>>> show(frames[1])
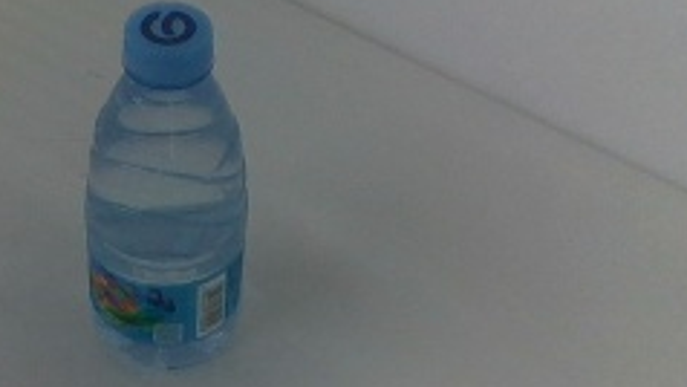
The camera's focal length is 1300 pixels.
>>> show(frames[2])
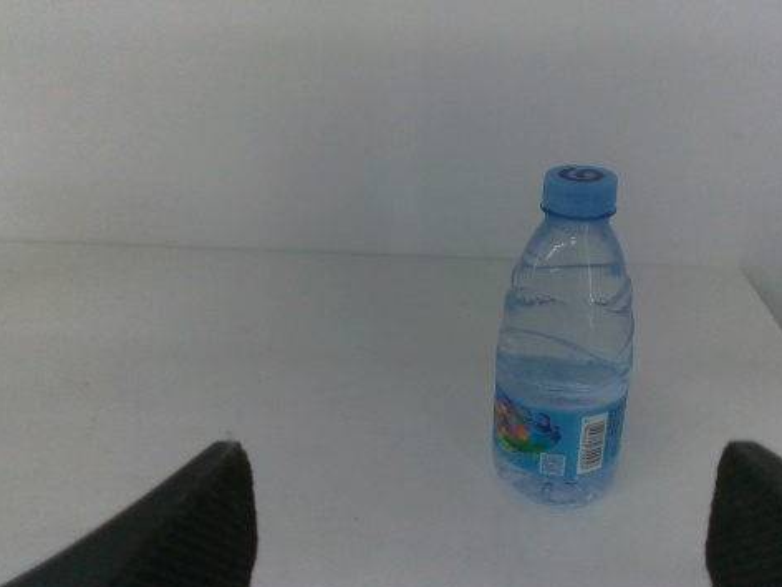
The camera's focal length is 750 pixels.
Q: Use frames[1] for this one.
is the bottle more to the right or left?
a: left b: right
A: a
